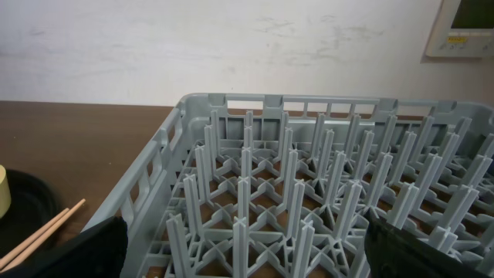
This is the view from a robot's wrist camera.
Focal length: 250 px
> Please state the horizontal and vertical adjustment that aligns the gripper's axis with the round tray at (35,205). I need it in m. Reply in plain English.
The alignment correction needed for the round tray at (35,205) in gripper coordinates is 0.274 metres to the left and 0.143 metres down.
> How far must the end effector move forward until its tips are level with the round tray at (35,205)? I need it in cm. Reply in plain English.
Moving straight along its axis, the tool tip reaches the level of the round tray at (35,205) after 18.4 centimetres.
